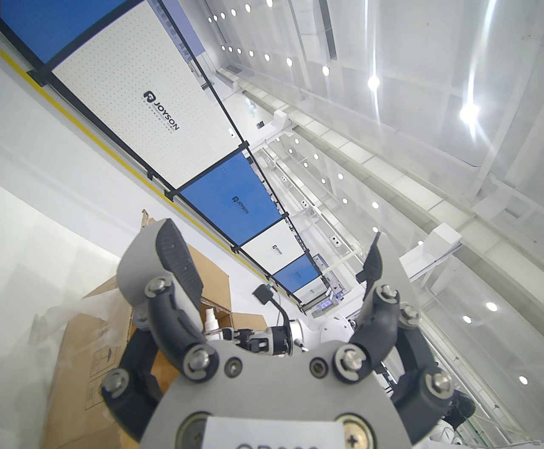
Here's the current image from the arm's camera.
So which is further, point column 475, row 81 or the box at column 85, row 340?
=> point column 475, row 81
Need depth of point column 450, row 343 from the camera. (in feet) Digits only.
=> 21.5
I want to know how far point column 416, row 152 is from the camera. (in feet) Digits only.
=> 19.3
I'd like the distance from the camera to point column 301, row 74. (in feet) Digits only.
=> 25.2
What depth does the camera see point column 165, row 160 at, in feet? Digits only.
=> 7.3
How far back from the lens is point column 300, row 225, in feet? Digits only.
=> 25.7
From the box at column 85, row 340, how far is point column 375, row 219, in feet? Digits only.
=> 28.0
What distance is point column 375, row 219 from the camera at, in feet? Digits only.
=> 25.5
